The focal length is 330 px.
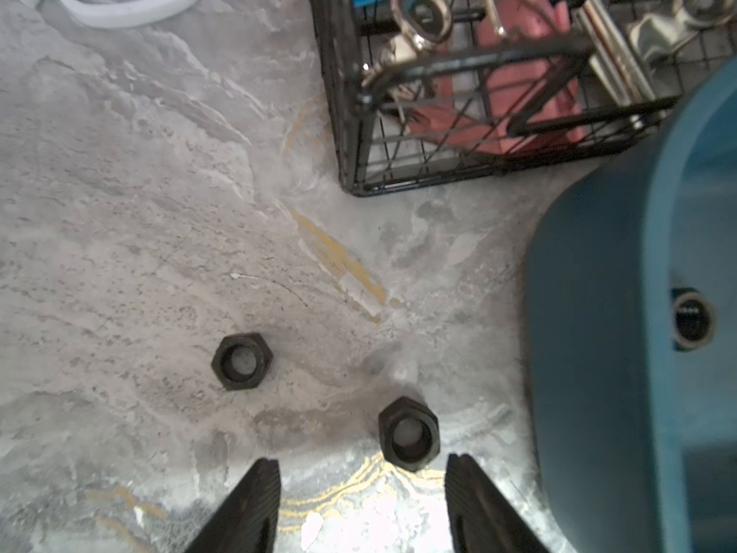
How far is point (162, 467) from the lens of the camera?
115mm

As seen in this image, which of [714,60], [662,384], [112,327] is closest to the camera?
[662,384]

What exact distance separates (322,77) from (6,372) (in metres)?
0.152

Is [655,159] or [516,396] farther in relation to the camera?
[516,396]

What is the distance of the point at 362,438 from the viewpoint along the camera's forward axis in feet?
0.405

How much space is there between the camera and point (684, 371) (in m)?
0.134

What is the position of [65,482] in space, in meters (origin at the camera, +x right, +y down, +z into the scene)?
(-0.107, 0.068, 0.111)

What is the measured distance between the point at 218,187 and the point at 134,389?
75 mm

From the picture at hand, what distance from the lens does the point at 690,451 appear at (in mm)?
133

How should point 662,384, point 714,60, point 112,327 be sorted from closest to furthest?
1. point 662,384
2. point 112,327
3. point 714,60

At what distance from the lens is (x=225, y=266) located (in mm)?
121

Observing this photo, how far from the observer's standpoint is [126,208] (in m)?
0.118

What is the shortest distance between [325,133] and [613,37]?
11.5 cm

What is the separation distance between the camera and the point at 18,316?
0.112 meters

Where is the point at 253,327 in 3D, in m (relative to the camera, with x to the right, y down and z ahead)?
(-0.043, 0.018, 0.121)

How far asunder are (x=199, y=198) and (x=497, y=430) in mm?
141

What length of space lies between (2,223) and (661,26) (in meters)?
0.248

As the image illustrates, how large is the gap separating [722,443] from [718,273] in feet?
0.214

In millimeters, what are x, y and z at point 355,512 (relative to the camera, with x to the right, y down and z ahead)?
(-5, 84, 122)

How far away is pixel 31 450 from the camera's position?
111 millimetres

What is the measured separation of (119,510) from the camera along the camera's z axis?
0.370 ft

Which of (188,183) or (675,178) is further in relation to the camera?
(188,183)
